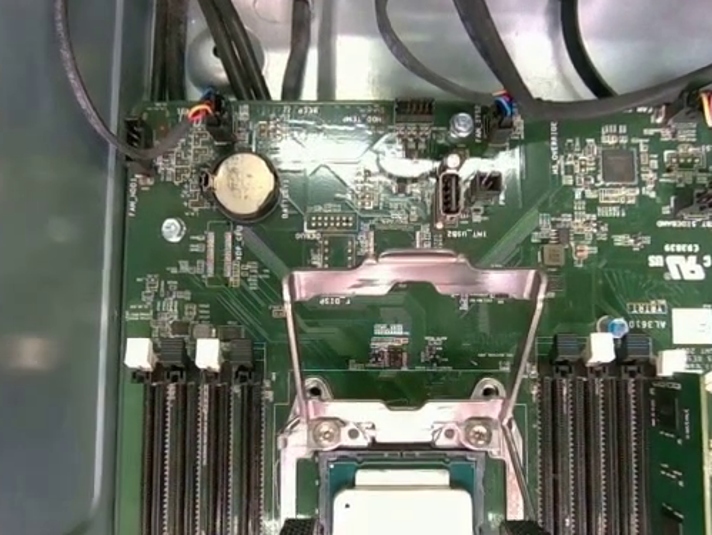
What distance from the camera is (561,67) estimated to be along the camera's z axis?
0.674 feet

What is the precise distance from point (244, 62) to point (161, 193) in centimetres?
5.7

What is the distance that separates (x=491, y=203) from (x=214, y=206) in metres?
0.091

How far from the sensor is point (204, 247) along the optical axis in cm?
18.6

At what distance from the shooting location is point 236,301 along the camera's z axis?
7.21 inches

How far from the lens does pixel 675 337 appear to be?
0.583ft

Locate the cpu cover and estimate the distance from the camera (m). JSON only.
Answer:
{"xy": [411, 278], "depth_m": 0.180}

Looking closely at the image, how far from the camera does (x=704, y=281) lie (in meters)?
0.180

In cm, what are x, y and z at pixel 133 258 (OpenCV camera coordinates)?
(-7.3, -0.3, 18.6)

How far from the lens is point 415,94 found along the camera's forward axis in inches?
8.10

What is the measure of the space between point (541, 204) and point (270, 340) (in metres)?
0.099

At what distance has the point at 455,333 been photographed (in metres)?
0.180

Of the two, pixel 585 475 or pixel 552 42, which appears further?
pixel 552 42

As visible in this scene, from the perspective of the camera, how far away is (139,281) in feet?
0.606

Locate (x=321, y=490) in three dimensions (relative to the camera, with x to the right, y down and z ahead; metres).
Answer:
(-0.011, 0.069, 0.170)

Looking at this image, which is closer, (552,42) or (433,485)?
(433,485)

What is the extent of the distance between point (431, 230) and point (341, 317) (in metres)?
0.041
